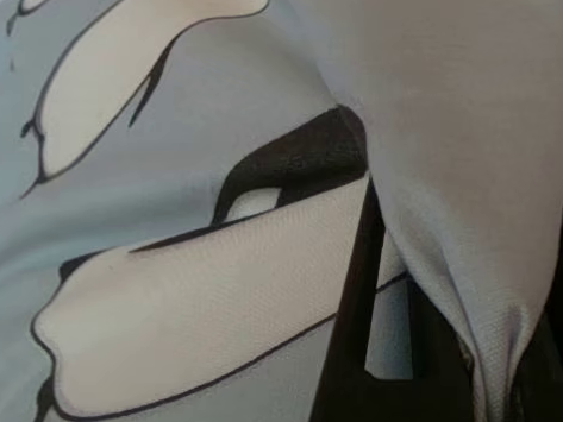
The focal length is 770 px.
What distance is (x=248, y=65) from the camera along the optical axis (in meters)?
0.164

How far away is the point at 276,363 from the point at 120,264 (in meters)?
0.049

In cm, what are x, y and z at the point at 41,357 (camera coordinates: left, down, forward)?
(4.4, 2.7, 15.3)

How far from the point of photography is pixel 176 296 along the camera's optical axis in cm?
13.8

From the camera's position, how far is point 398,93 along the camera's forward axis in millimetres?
123

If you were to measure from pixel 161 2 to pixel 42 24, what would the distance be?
8.4cm

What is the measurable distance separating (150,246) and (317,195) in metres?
0.038

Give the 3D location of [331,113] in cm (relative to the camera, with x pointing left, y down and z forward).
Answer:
(-0.9, -1.8, 14.1)

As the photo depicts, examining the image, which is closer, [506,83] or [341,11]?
[506,83]

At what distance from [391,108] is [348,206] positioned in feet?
0.059

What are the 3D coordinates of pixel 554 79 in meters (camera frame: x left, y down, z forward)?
(-0.047, -0.023, 0.127)

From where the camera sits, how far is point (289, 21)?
162 mm

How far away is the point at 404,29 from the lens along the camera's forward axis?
0.138 m

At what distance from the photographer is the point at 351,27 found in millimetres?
140

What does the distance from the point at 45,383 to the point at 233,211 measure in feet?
0.150

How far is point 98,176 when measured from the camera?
180 millimetres

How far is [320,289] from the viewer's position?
120mm

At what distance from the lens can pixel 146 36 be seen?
202 millimetres

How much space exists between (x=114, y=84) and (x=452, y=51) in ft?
0.329

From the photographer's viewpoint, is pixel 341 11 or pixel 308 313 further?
pixel 341 11
